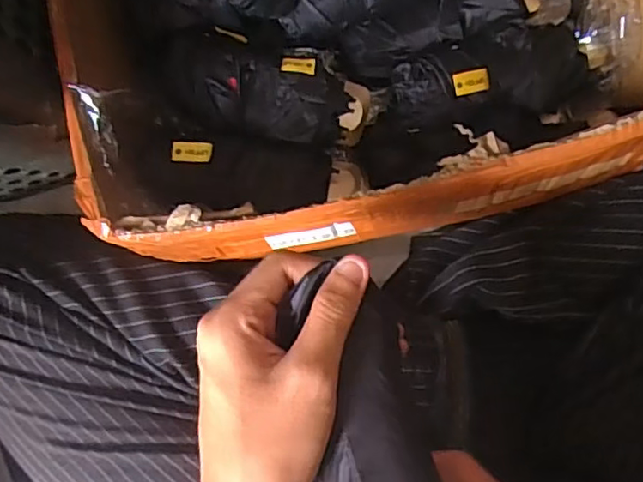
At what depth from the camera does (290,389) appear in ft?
0.794

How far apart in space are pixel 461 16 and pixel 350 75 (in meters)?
0.103

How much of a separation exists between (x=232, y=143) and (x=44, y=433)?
9.83 inches

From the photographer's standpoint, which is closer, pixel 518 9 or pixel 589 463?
pixel 589 463

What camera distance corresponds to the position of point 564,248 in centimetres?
42.6

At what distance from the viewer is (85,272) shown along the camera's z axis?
42.7cm

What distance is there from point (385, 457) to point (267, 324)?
7.5 cm

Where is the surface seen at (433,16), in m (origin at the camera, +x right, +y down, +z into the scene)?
(0.094, -0.188, 0.503)

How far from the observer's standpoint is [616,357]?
1.336ft

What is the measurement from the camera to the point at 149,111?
1.603ft

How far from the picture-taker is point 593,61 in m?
0.480

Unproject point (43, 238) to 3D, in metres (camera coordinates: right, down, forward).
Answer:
(-0.200, -0.002, 0.433)

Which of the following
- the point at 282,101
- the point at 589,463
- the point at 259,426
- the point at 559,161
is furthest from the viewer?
the point at 282,101

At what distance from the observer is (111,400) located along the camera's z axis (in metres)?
0.418

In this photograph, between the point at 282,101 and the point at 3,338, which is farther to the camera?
the point at 282,101

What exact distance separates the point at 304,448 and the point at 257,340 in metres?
0.048

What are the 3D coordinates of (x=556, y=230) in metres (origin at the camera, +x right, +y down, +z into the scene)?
(0.167, -0.008, 0.427)

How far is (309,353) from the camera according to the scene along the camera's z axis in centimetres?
24.8

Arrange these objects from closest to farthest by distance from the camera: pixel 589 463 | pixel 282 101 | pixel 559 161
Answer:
pixel 559 161 < pixel 589 463 < pixel 282 101

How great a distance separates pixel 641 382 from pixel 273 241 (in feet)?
0.864

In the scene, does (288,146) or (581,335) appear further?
(288,146)

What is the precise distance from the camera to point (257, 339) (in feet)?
0.839

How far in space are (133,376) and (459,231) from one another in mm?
275
